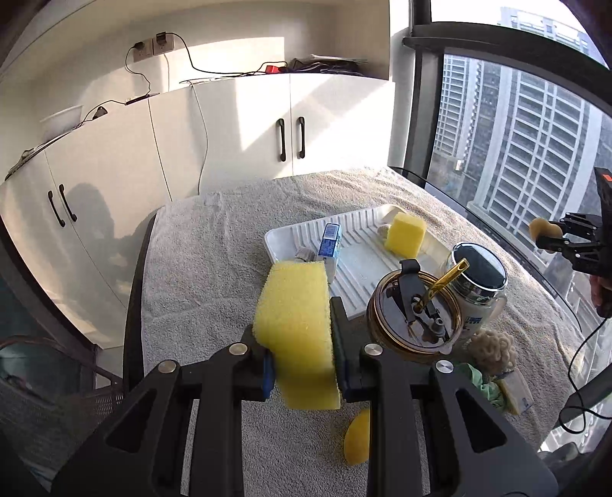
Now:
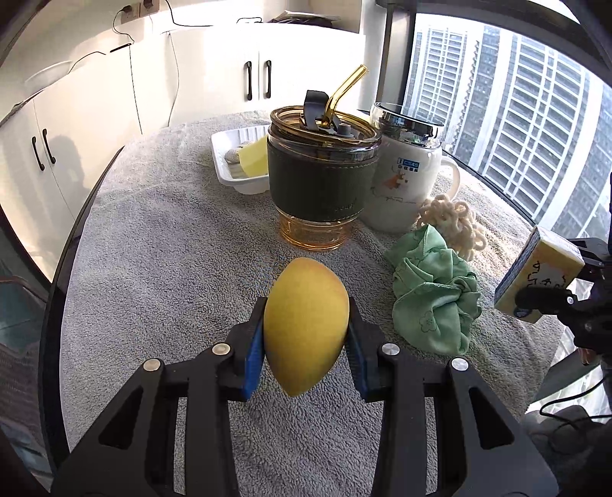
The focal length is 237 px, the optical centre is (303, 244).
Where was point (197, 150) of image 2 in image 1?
[246, 245]
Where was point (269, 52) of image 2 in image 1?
[300, 107]
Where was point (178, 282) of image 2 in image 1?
[280, 425]
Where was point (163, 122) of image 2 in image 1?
[192, 186]
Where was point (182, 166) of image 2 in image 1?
[238, 273]
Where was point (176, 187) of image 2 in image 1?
[242, 309]
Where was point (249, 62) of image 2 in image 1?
[281, 119]
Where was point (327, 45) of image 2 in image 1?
[359, 97]
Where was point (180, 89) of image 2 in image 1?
[209, 150]
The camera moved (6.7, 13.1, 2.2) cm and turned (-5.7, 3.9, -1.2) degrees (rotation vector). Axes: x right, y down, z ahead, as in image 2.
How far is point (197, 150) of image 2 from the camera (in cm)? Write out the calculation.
Same point in image 1: (246, 245)
Lens distortion: too large to triangulate
Depth by eye ≈ 37.4 cm
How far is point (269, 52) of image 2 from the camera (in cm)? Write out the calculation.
Same point in image 1: (300, 107)
Lens distortion: too large to triangulate
Depth by eye ≈ 53.6 cm
